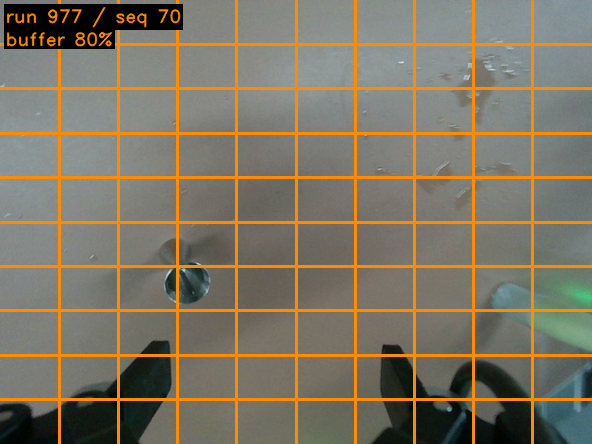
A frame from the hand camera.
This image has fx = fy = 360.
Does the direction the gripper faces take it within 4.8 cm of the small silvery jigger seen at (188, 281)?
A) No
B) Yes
A)
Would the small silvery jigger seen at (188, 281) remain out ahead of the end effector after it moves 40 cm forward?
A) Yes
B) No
B)
